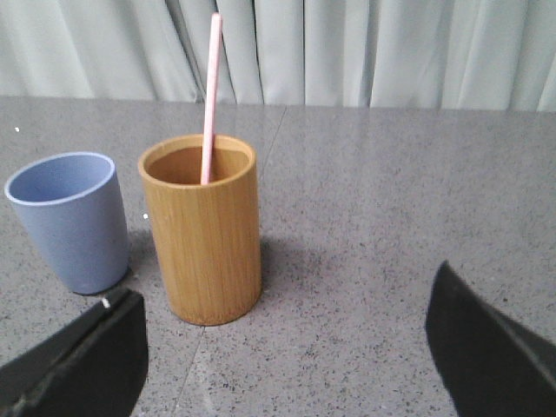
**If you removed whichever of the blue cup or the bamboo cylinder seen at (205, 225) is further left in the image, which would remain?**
The bamboo cylinder

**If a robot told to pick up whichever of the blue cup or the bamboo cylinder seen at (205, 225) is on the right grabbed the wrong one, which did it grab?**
The blue cup

